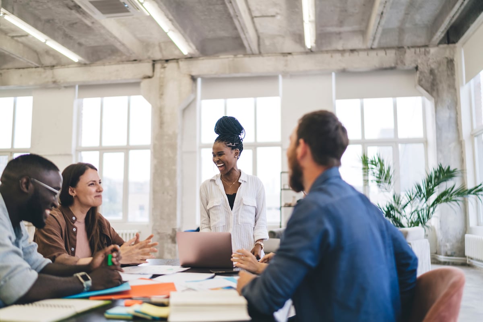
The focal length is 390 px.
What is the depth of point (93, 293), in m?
1.554
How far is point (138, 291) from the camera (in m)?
1.605
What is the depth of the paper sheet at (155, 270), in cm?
221.5
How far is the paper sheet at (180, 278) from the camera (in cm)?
194.7
